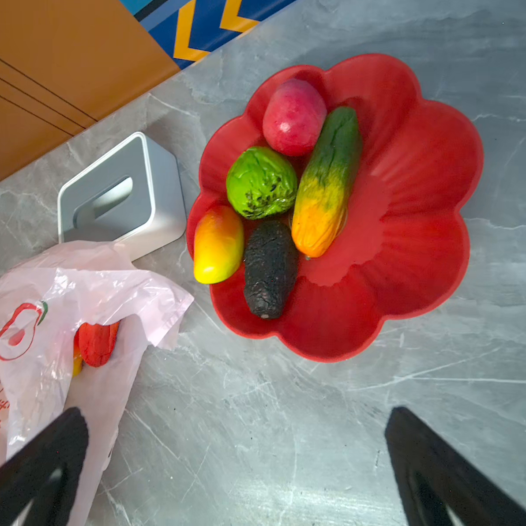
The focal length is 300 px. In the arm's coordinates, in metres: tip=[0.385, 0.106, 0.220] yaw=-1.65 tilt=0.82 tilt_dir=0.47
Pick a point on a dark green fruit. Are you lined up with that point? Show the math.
Dark green fruit: at (272, 254)
Spot straight below the gripper: (337, 362)
Offset right in the image ≈ -0.050 m
Offset up in the image ≈ 0.082 m
Image right, in the arm's axes = (cos(yaw), sin(yaw)) = (cos(-1.65), sin(-1.65)) = (-0.079, -0.997)
Image up, in the arm's axes = (-sin(yaw), cos(yaw)) = (0.997, -0.079)
Move = offset right × image right + offset up × image up = -0.050 × (-0.079, -0.997) + 0.082 × (0.997, -0.079) = (0.086, 0.043) m
New position = tip + move = (0.385, 0.106) + (0.086, 0.043) = (0.471, 0.149) m
Distance to move = √(0.086² + 0.043²) = 0.096 m
Lined up (within 0.02 m)? 0.096 ≥ 0.02, so no
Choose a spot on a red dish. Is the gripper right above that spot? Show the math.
Red dish: at (389, 269)
Spot straight below the gripper: (337, 362)
Offset right in the image ≈ 0.041 m
Offset up in the image ≈ 0.068 m
Image right, in the arm's axes = (cos(yaw), sin(yaw)) = (cos(-1.65), sin(-1.65)) = (-0.079, -0.997)
Image up, in the arm's axes = (-sin(yaw), cos(yaw)) = (0.997, -0.079)
Move = offset right × image right + offset up × image up = 0.041 × (-0.079, -0.997) + 0.068 × (0.997, -0.079) = (0.065, -0.046) m
New position = tip + move = (0.385, 0.106) + (0.065, -0.046) = (0.450, 0.060) m
Distance to move = √(0.065² + (-0.046)²) = 0.080 m
Lined up (within 0.02 m)? 0.080 ≥ 0.02, so no
